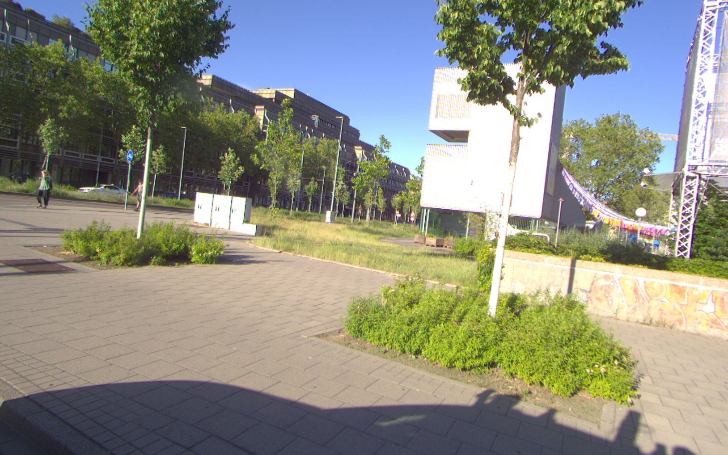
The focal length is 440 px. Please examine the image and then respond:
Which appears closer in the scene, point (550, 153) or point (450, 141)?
point (550, 153)

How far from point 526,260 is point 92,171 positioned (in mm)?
76939

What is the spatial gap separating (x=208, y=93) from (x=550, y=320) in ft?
26.0

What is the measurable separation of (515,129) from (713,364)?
3.78 metres

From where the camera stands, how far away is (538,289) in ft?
27.8

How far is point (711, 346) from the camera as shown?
6404 mm

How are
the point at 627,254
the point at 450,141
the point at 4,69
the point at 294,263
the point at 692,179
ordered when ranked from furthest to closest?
1. the point at 4,69
2. the point at 450,141
3. the point at 692,179
4. the point at 627,254
5. the point at 294,263

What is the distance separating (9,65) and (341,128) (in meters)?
40.1

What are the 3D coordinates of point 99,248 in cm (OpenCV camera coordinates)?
(-457, 35, 782)

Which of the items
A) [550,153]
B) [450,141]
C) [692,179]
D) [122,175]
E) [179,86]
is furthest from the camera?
[122,175]

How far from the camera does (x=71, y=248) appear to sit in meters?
8.70

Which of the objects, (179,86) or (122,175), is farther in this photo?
(122,175)

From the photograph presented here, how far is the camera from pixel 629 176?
63110 mm

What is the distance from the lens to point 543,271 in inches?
333

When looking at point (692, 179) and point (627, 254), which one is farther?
point (692, 179)

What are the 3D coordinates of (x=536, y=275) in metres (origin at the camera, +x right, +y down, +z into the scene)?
(3.38, 0.90, 8.51)

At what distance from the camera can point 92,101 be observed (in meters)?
55.0

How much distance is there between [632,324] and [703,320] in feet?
3.44

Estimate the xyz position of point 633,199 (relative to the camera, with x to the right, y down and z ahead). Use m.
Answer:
(40.46, -4.05, 64.60)

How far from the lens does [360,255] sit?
38.0ft

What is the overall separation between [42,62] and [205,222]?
148 feet

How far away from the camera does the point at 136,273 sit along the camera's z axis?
23.6ft

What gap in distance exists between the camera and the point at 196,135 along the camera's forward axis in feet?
228
